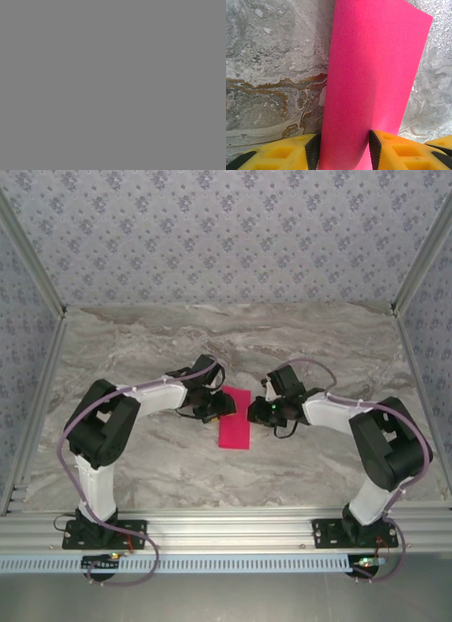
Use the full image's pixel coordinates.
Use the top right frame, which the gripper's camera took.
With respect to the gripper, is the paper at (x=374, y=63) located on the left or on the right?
right

